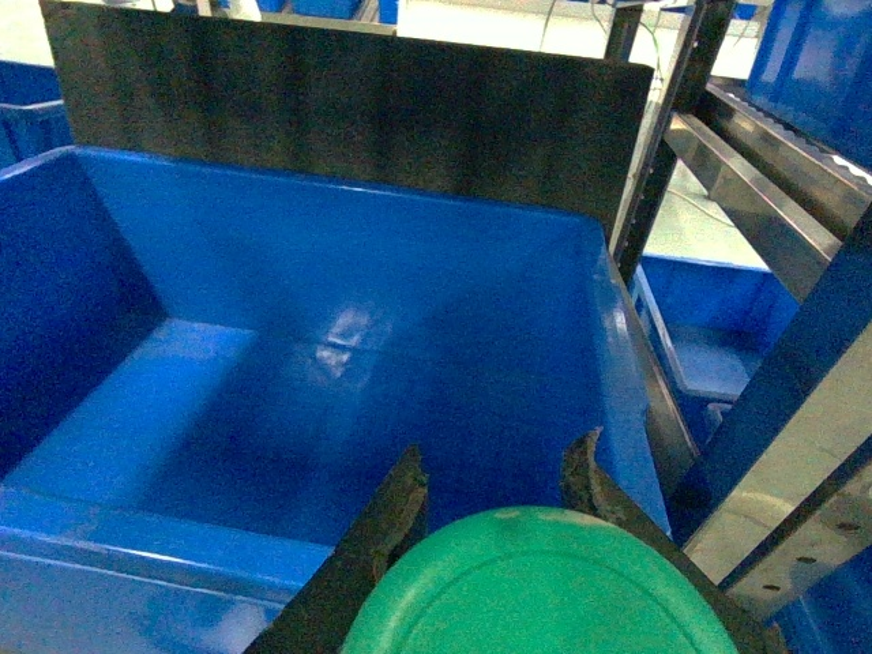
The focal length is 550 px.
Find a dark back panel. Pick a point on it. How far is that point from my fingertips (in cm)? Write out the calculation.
Where the fingertips would meet: pixel (491, 461), depth: about 10.1 cm
Dark back panel: pixel (342, 111), depth: about 42.9 cm
Forward = object depth - fingertip depth = 42.9 - 10.1 = 32.8 cm
Right of the fingertips: about -8.7 cm
Down from the fingertips: about -20.0 cm
Total distance = sqrt(forward^2 + right^2 + down^2) = sqrt(32.8^2 + (-8.7)^2 + (-20.0)^2) = 39.4 cm
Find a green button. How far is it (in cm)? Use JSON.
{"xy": [545, 593], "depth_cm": 6.3}
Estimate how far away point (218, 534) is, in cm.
18.1
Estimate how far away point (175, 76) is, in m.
0.437
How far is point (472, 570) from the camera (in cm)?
6.6
